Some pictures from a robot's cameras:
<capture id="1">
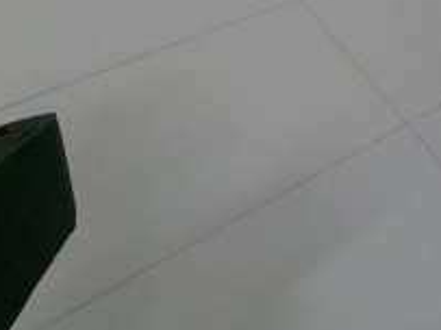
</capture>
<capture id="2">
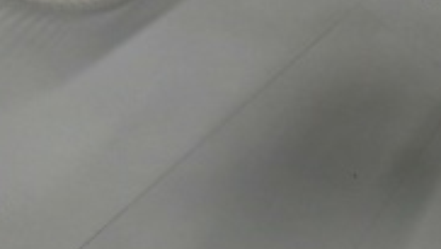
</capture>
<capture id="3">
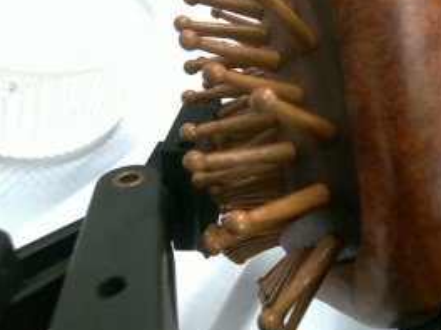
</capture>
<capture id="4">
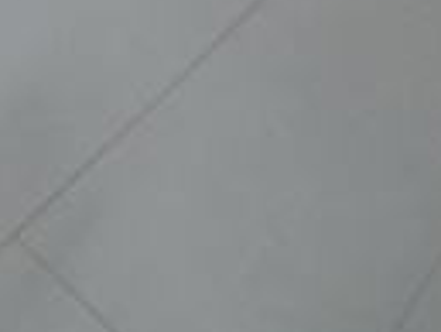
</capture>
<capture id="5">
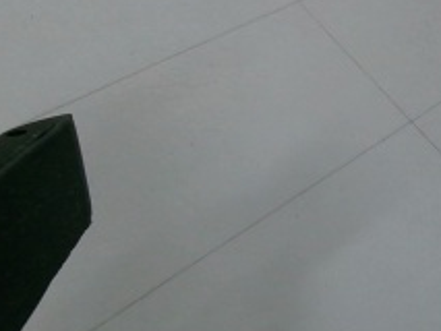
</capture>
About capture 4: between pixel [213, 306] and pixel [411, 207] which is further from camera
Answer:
pixel [411, 207]
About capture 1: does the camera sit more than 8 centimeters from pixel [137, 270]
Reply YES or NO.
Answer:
YES
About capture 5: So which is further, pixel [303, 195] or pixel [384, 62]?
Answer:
pixel [384, 62]
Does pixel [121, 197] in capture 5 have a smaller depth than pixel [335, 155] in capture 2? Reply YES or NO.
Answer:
YES
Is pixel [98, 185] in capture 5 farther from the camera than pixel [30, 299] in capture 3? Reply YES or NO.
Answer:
YES
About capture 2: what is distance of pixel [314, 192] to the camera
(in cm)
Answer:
about 27.0 centimeters
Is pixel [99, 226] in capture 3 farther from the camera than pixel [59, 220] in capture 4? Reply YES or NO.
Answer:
NO
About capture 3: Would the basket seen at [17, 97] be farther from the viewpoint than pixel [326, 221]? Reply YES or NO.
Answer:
YES
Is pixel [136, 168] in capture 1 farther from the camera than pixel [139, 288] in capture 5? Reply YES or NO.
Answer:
YES
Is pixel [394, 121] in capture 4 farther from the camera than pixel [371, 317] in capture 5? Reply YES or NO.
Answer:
YES
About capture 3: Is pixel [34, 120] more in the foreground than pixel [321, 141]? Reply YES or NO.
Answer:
NO
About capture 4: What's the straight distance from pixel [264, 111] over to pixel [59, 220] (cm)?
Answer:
about 7.7 centimeters
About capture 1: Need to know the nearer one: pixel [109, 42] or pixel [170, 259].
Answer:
pixel [170, 259]
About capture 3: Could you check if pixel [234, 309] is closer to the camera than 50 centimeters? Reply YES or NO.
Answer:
YES
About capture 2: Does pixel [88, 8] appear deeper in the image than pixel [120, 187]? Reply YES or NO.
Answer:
YES
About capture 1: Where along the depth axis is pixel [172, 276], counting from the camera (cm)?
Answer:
about 18.0 centimeters
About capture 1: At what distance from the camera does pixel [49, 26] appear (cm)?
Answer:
about 23.6 centimeters
